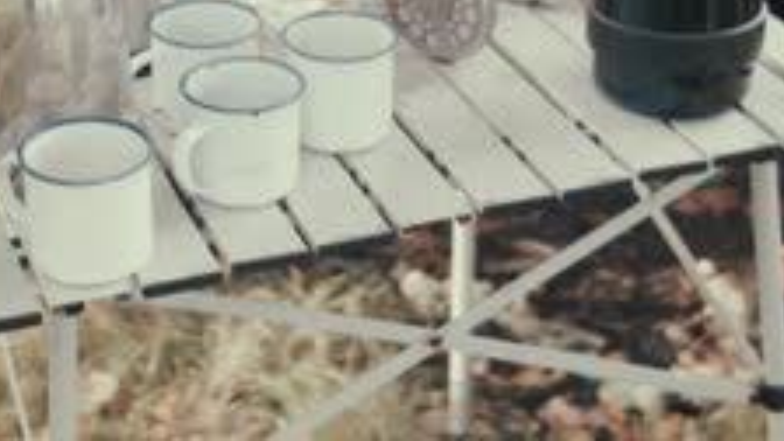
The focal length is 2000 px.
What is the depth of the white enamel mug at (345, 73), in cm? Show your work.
Endpoints: (338, 9), (338, 154)
Physical span: about 14.0 cm
Apparent span = 154 - 9 = 145 px
Depth = focal length * physical span / apparent span = 2000 * 14.0 / 145 = 193.1 cm
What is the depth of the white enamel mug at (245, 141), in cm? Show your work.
Endpoints: (237, 55), (237, 209)
Physical span: about 14.2 cm
Apparent span = 209 - 55 = 154 px
Depth = focal length * physical span / apparent span = 2000 * 14.2 / 154 = 184.4 cm
